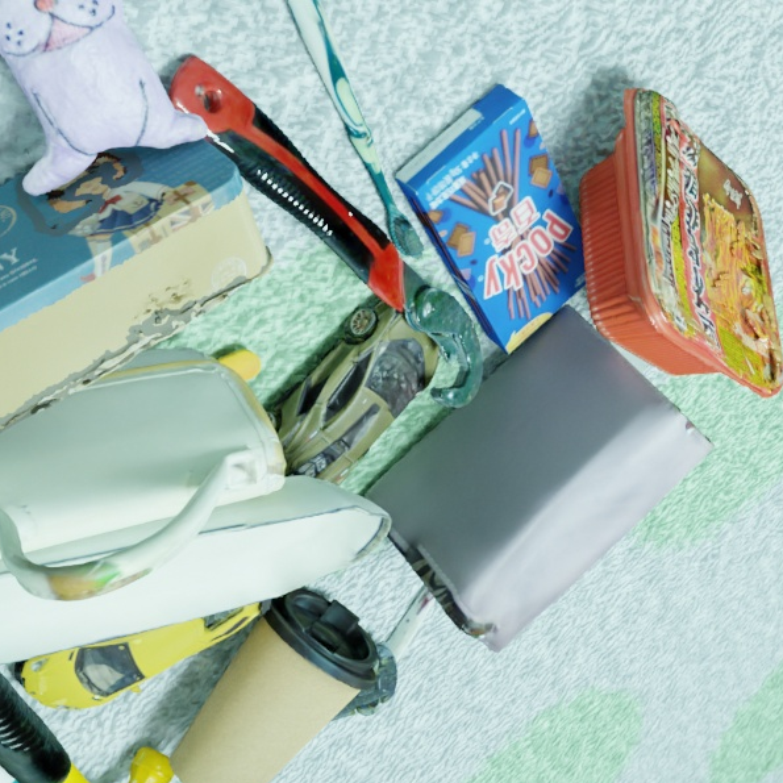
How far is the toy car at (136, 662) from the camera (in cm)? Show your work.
Edge pixels: (14, 675), (261, 613)
Real size ≈ 15.5 cm
Apparent size = √((261 − 14)² + (675 − 613)²) = 255 px
Focal length ≈ 1210 px
Depth = focal length × real size / apparent size = 1210 × 15.5 / 255 = 73.5 cm
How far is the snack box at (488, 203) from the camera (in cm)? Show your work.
Edge pixels: (450, 123), (558, 311)
Real size ≈ 13.3 cm
Apparent size = √((558 − 450)² + (311 − 123)²) = 217 px
Depth = focal length × real size / apparent size = 1210 × 13.3 / 217 = 74.2 cm
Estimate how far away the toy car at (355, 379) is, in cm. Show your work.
Edge pixels: (406, 324), (287, 473)
Real size ≈ 11.6 cm
Apparent size = √((406 − 287)² + (473 − 324)²) = 191 px
Depth = focal length × real size / apparent size = 1210 × 11.6 / 191 = 73.5 cm
